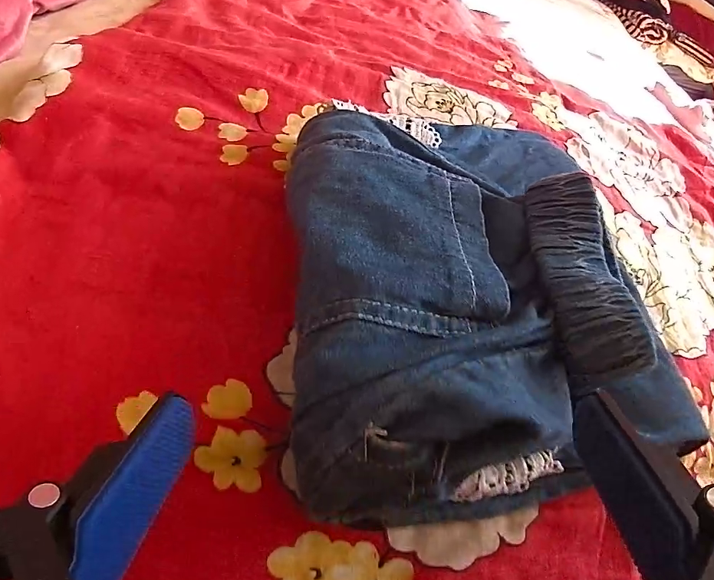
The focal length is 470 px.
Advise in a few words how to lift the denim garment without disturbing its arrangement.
Support it from underneath, keeping layers together.

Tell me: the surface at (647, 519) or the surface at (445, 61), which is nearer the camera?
surface at (647, 519)

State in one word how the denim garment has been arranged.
Folded

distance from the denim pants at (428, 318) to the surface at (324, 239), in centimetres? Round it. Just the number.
4

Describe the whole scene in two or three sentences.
A folded blue denim garment with white lace trim and a dark gathered band lies on a red cloth printed with yellow and cream flowers. Two gripper fingers with blue pads reach in from the lower corners. Bright light falls across the upper right, where some other fabric is partly visible.

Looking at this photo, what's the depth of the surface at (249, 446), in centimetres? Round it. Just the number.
15

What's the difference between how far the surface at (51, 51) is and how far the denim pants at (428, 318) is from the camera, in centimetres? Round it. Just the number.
9

